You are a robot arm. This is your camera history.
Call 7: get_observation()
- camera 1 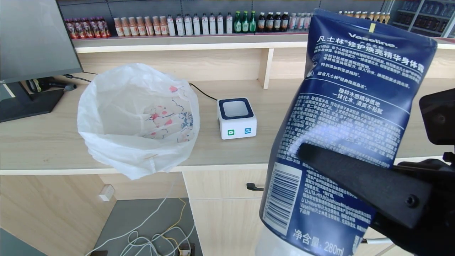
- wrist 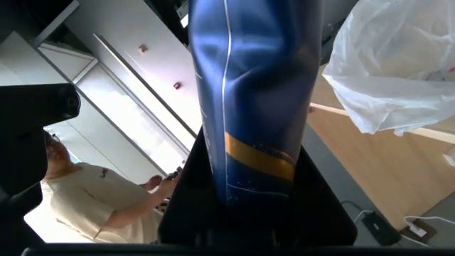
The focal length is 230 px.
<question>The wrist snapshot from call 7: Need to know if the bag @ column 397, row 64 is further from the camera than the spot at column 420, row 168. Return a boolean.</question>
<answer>false</answer>
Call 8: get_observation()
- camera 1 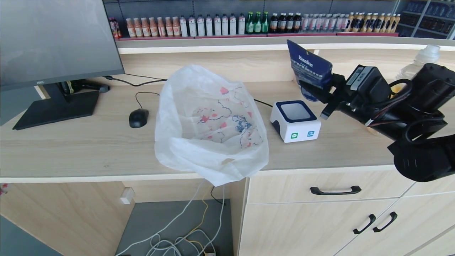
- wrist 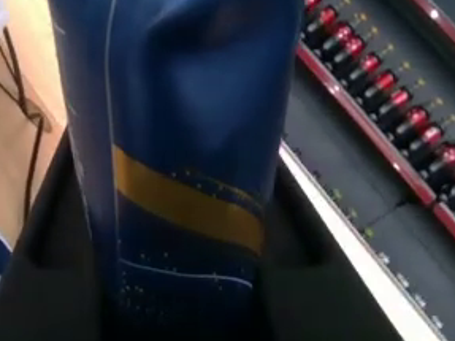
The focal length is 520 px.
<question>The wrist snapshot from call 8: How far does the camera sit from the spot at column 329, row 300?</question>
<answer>About 79 mm from the camera.</answer>
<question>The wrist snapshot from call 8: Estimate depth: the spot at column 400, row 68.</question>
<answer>About 1815 mm from the camera.</answer>
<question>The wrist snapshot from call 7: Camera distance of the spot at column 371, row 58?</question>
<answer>449 mm from the camera.</answer>
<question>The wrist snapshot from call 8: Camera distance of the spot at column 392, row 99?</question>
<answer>Roughly 1789 mm from the viewpoint.</answer>
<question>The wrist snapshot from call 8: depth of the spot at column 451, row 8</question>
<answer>1807 mm.</answer>
